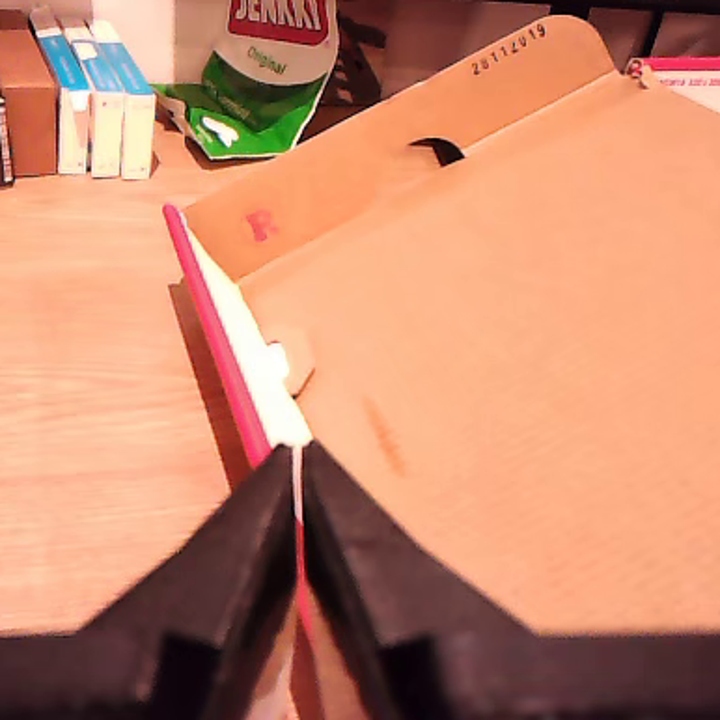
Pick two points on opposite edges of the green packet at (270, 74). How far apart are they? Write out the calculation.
Physical size ≈ 8.3 cm
Edges: (220, 36), (315, 109)
Size in the image = √((315 − 220)² + (109 − 36)²) = 120 px
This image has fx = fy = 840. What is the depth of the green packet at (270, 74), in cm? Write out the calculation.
Distance from the camera = focal length × physical size / size in the image = 840 × 8.3 / 120 = 58.1 cm
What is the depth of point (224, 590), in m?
0.087
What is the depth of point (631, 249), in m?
0.319
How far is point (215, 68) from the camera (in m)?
0.566
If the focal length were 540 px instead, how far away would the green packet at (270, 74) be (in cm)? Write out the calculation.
Distance from the camera = focal length × physical size / size in the image = 540 × 8.3 / 120 = 37.4 cm
